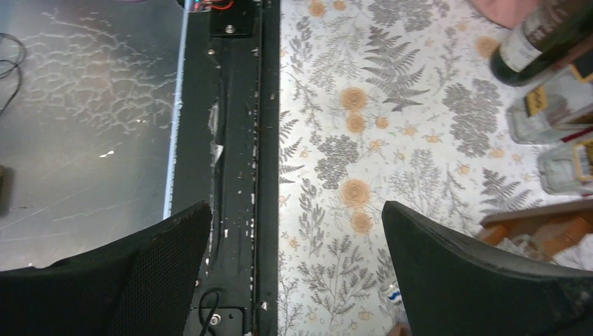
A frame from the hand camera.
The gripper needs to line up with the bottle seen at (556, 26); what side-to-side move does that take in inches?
12.0 to the right

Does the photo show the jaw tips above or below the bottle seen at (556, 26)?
below

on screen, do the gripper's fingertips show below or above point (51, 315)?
above

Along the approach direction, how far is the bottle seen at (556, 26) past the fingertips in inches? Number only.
10.9

